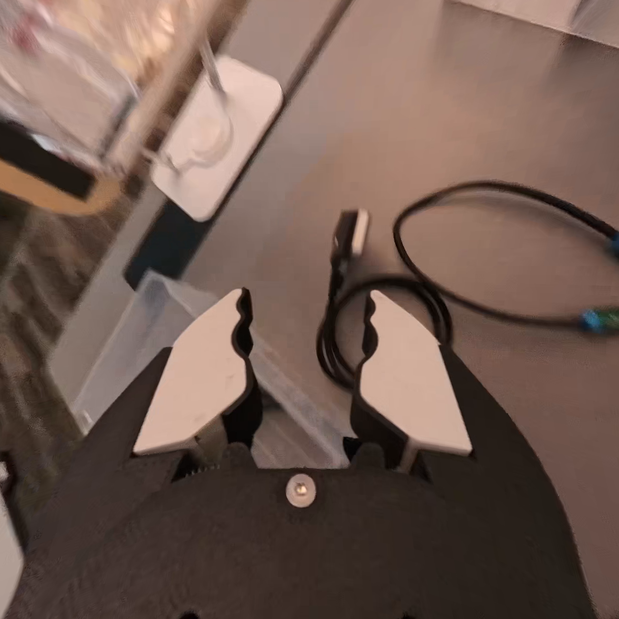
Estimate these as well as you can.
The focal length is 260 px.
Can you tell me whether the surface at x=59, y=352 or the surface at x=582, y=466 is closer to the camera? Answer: That would be the surface at x=582, y=466.
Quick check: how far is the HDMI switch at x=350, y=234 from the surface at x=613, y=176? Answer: Roughly 231 millimeters.
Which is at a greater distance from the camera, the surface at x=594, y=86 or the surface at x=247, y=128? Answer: The surface at x=247, y=128 is the farther one.
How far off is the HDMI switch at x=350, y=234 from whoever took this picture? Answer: I'd estimate 226 millimeters.
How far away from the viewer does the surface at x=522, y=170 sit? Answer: 249 millimeters or so.
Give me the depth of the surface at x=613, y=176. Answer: Somewhere near 223 millimeters.
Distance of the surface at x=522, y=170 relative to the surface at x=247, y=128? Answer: I get 343 millimeters.
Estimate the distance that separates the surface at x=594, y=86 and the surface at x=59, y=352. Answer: Around 852 millimeters.
